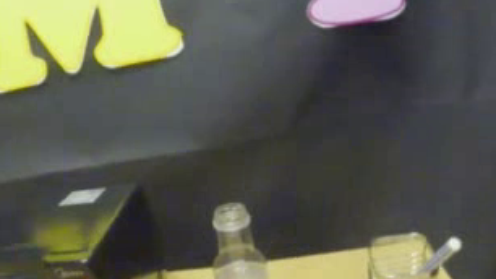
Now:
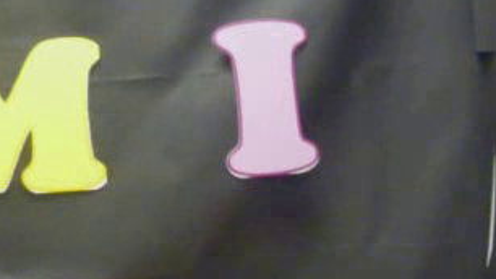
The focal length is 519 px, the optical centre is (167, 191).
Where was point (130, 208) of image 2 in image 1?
[212, 70]
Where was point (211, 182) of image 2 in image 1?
[294, 35]
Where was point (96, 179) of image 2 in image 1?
[172, 44]
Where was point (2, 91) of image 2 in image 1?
out of view
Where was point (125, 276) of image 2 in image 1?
[217, 148]
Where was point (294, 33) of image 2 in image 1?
out of view
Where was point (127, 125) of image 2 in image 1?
out of view
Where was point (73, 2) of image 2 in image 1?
out of view
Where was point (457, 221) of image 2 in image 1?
out of view
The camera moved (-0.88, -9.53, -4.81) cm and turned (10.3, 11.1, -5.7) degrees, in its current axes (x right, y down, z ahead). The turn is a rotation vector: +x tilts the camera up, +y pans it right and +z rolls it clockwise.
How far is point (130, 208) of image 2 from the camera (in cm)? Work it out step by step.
Match in image 1: (212, 70)
Lens distortion: too large to triangulate
Depth by eye ≈ 89.9 cm
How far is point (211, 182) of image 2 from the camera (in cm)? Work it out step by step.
Match in image 1: (294, 35)
Lens distortion: too large to triangulate
Depth by eye ≈ 89.5 cm
